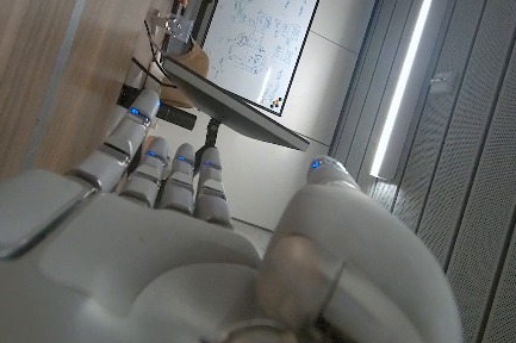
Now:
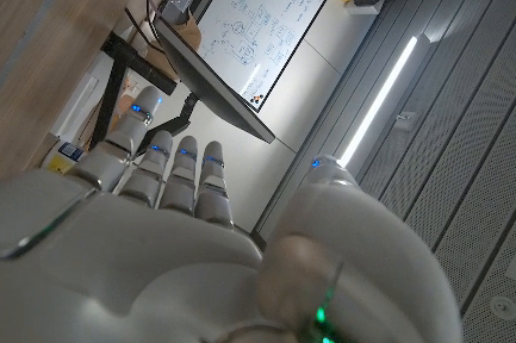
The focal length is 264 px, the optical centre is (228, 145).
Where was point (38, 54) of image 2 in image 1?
[57, 133]
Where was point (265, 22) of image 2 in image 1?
[267, 25]
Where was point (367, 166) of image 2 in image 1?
[410, 141]
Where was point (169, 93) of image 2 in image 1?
[191, 127]
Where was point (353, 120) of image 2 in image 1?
[382, 98]
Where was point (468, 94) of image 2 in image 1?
[509, 35]
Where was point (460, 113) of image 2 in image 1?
[505, 58]
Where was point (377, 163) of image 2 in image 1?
[421, 136]
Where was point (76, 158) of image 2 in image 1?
hidden
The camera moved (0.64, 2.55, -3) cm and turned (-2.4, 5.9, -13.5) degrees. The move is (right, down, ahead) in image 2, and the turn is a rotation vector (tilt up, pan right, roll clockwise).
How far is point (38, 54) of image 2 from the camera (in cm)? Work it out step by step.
Same point in image 1: (57, 133)
Lens distortion: small, but non-square pixels can throw off triangulation
Estimated depth ≈ 31.5 cm
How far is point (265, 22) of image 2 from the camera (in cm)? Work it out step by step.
Same point in image 1: (267, 25)
Lens distortion: small, but non-square pixels can throw off triangulation
Estimated depth ≈ 210.0 cm
